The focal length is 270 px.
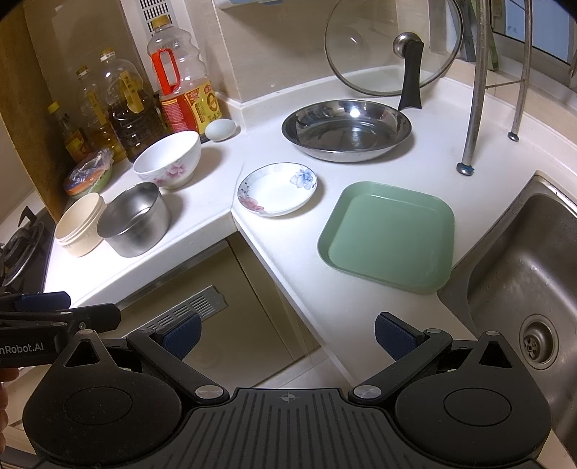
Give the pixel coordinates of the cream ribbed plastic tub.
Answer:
(80,224)

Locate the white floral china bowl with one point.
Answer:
(168, 159)

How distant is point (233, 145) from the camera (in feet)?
1.567

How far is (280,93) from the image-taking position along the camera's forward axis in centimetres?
48.6

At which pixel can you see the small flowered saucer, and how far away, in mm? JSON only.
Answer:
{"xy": [277, 188], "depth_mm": 364}

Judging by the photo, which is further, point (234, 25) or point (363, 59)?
point (363, 59)

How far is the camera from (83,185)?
1.458ft

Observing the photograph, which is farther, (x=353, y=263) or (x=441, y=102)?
(x=441, y=102)

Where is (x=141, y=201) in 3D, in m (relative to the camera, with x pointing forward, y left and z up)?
(0.385, 0.235, 0.079)

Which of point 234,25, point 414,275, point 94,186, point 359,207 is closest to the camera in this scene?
point 414,275

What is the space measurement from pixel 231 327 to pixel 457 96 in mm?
765

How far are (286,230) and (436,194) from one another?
0.205 m

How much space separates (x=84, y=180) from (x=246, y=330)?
1.651 ft

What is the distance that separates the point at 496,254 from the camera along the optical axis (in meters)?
0.342

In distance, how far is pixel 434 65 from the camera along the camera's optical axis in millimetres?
479

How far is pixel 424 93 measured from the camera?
1.758 feet

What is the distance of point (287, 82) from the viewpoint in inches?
19.15

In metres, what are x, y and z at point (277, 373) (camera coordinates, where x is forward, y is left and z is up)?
(0.996, 0.041, -0.493)

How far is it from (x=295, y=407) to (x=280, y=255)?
9.54 inches

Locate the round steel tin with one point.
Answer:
(134,219)

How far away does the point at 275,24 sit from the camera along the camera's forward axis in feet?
1.258

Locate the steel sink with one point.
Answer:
(519, 274)

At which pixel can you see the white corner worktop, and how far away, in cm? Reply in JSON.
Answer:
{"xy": [202, 217], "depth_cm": 35.7}
